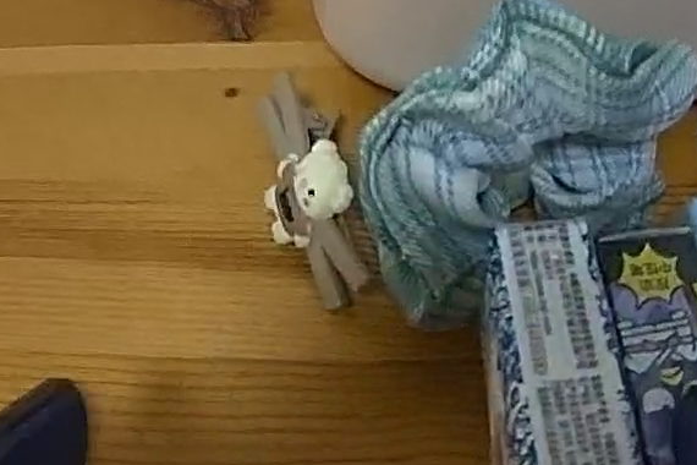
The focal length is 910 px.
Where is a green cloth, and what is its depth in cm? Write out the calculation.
Position in the image: (523, 143)
Edge pixels: (369, 231), (684, 45)
Apparent size = √((684 - 369)² + (231 - 45)²) = 366 px
Physical size ≈ 7.1 cm
Distance from the camera = focal length × physical size / apparent size = 910 × 7.1 / 366 = 17.7 cm
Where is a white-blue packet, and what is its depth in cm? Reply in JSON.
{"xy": [560, 415], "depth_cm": 14.3}
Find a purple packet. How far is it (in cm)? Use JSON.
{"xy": [663, 353], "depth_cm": 17.3}
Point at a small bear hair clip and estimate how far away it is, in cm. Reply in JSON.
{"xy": [312, 190], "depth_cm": 20.1}
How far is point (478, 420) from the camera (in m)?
0.190
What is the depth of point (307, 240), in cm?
20.6
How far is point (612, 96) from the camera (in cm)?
16.1
